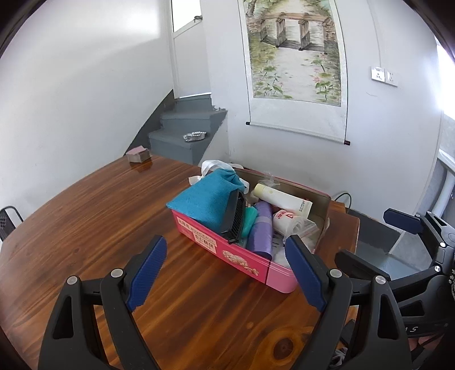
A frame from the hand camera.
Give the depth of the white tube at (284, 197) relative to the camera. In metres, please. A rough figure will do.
0.28 metres.

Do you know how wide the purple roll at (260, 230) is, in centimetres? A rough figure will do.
3 centimetres.

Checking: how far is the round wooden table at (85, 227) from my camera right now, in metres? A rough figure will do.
0.35 metres.

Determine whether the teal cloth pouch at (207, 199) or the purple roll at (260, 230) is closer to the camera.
The purple roll.

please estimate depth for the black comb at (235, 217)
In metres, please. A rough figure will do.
0.23 metres.

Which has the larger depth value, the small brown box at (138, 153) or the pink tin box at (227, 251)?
The small brown box.

